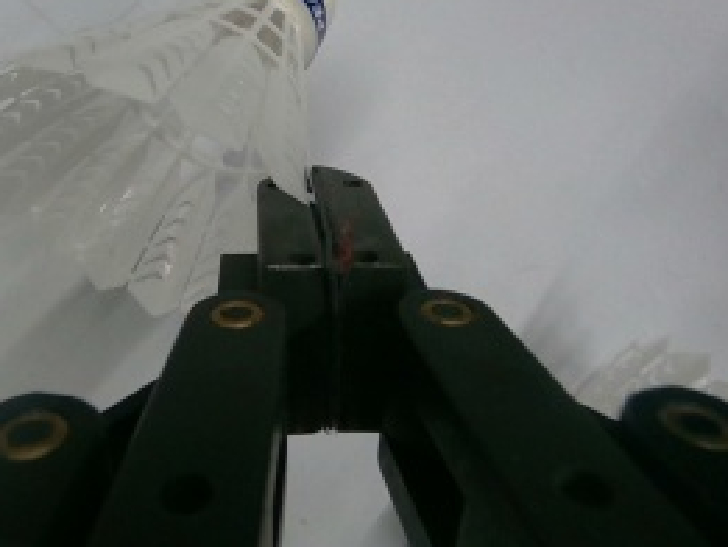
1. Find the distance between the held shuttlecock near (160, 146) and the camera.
about 10.9 centimetres
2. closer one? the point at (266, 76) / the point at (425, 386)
the point at (425, 386)
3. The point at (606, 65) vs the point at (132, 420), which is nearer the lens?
the point at (132, 420)
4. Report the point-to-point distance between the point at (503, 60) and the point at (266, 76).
about 11.9 centimetres
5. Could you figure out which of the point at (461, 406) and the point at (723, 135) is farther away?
the point at (723, 135)
